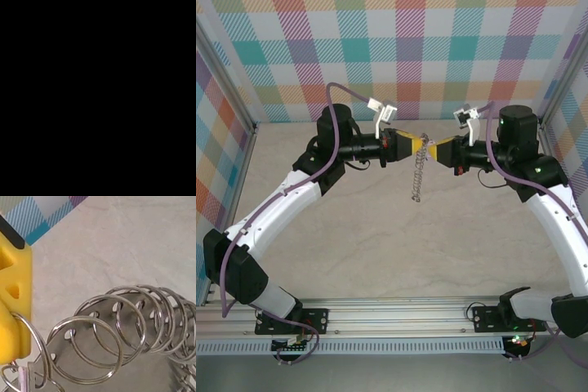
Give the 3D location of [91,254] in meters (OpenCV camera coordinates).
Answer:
(-0.015, -0.083, 0.728)

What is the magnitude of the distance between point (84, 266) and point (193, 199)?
25.2cm

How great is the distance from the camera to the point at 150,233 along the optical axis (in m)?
0.710

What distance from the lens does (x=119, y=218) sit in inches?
30.44

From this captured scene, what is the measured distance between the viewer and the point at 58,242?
0.789m

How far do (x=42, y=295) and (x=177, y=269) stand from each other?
0.842ft

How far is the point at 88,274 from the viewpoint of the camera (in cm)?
69.0

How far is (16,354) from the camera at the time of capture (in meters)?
0.100

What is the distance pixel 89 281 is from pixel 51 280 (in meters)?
0.088

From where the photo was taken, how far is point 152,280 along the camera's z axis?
0.631 meters

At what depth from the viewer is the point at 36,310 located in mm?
674

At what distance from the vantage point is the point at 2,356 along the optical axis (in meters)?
0.098

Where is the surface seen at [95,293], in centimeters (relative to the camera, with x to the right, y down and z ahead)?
(-0.6, -0.1, 65.2)

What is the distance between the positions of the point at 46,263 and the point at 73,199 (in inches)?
10.10

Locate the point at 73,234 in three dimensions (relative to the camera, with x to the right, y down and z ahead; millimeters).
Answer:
(-55, -134, 788)

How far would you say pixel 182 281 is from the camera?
60.9cm
